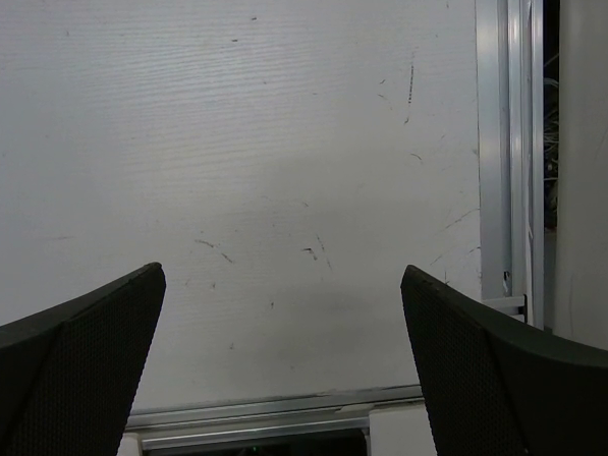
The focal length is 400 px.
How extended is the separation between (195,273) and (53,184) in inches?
5.23

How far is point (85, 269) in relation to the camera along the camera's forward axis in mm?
325

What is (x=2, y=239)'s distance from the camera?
12.50 inches

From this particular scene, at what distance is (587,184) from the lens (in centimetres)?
33.9

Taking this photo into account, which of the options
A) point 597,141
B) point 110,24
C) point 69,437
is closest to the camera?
point 69,437

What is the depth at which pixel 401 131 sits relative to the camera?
32.5 cm

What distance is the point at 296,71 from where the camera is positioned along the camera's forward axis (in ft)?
1.03

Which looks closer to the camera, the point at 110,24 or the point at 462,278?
the point at 110,24

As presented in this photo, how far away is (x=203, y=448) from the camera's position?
0.35m

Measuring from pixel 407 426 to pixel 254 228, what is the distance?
22.4cm

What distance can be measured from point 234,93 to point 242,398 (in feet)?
0.85

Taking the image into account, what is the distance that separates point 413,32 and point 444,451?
0.30m

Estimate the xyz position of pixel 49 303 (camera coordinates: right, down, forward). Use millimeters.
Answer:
(-212, 63, 327)

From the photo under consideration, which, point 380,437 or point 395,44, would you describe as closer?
point 395,44

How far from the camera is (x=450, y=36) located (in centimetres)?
31.7

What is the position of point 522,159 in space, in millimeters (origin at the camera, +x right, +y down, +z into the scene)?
(190, -60, 345)

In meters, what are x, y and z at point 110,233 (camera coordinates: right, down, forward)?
(-0.158, 0.005, 0.322)

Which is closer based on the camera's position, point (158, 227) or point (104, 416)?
point (104, 416)

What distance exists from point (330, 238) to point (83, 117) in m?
0.22

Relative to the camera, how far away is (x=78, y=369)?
0.09 metres

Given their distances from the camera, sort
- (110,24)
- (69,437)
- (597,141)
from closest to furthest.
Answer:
(69,437)
(110,24)
(597,141)

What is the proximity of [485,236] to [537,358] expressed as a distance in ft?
0.99

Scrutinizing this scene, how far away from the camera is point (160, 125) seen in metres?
0.31
